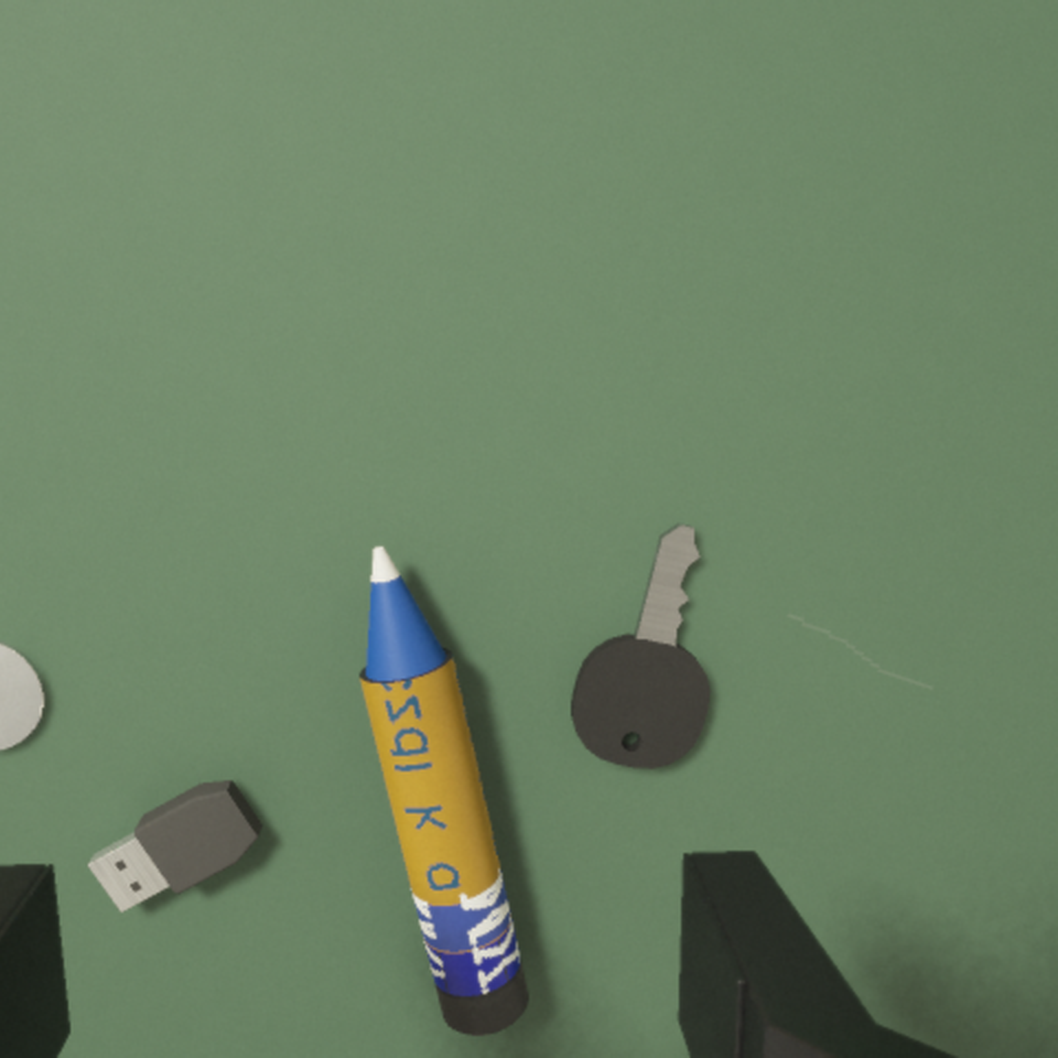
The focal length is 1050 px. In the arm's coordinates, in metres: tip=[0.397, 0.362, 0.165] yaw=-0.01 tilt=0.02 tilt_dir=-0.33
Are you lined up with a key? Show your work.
Key: at (646, 675)
Spot straight below the gripper: (393, 714)
Offset right in the picture ≈ 0.048 m
Offset up in the picture ≈ 0.001 m
Picture right, in the arm's axes = (cos(yaw), sin(yaw)) = (cos(-0.01), sin(-0.01)) = (1.000, -0.010)
Picture up, in the arm's axes = (-sin(yaw), cos(yaw)) = (0.010, 1.000)
Move = offset right * picture right + offset up * picture up = 0.048 * (1.000, -0.010) + 0.001 * (0.010, 1.000) = (0.048, 0.001) m
New position = tip + move = (0.397, 0.362) + (0.048, 0.001) = (0.445, 0.363) m
Distance to move = sqrt(0.048^2 + 0.001^2) = 0.048 m
Lined up (within 0.02 m)? 0.048 >= 0.02, so no
